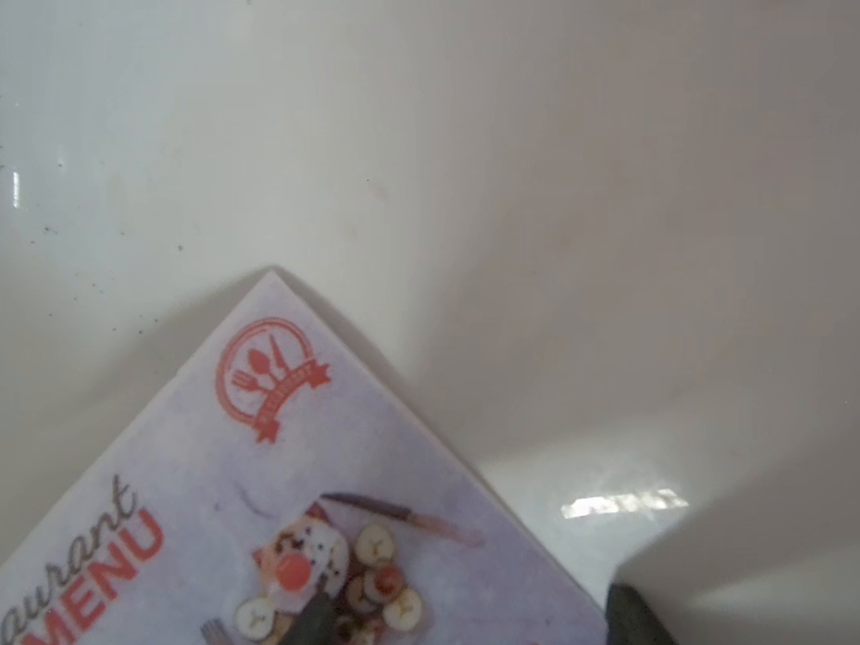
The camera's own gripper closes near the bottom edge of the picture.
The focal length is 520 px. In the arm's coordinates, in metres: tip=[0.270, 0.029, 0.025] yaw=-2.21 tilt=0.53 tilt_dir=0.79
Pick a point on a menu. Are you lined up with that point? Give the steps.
Menu: at (275, 488)
Spot straight below the gripper: (481, 622)
Error right in the picture ≈ -0.043 m
Error up in the picture ≈ 0.016 m
Picture right, in the arm's axes = (cos(yaw), sin(yaw)) = (cos(-2.21), sin(-2.21)) = (-0.597, -0.803)
Picture up, in the arm's axes = (-sin(yaw), cos(yaw)) = (0.803, -0.597)
Move = error right · picture right + error up · picture up = -0.043 · (-0.597, -0.803) + 0.016 · (0.803, -0.597) = (0.039, 0.025) m
Goal = tip + move = (0.270, 0.029) + (0.039, 0.025) = (0.309, 0.054) m
Length of the move = √(0.039² + 0.025²) = 0.046 m
Lined up (within 0.02 m)? 0.046 ≥ 0.02, so no
